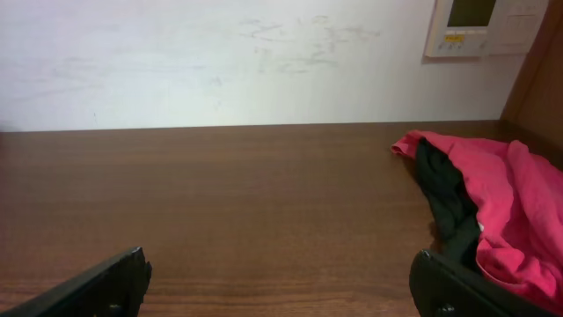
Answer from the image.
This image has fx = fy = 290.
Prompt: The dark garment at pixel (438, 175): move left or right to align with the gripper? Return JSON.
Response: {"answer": "left"}

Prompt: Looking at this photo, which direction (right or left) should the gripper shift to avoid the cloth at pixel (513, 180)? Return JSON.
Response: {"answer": "left"}

